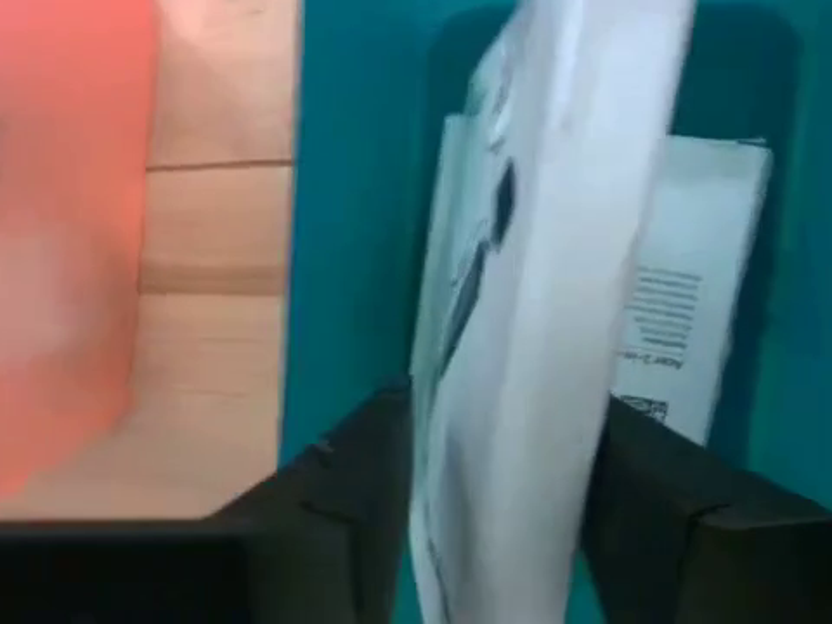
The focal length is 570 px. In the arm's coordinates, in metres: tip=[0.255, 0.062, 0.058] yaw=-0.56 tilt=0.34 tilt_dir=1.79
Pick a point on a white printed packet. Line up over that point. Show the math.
White printed packet: at (539, 297)
Where the gripper would land: (499, 408)
Gap right in the picture ≈ 0.009 m
Gap up in the picture ≈ 0.025 m
Picture right, in the arm's axes = (cos(yaw), sin(yaw)) = (cos(-0.56), sin(-0.56)) = (0.847, -0.531)
Picture up, in the arm's axes = (-sin(yaw), cos(yaw)) = (0.531, 0.847)
Move = gap right × picture right + gap up × picture up = 0.009 × (0.847, -0.531) + 0.025 × (0.531, 0.847) = (0.021, 0.016) m
Goal = tip + move = (0.255, 0.062) + (0.021, 0.016) = (0.276, 0.078) m
Distance to move = √(0.021² + 0.016²) = 0.026 m
Lined up already (within 0.02 m)? 0.026 ≥ 0.02, so no
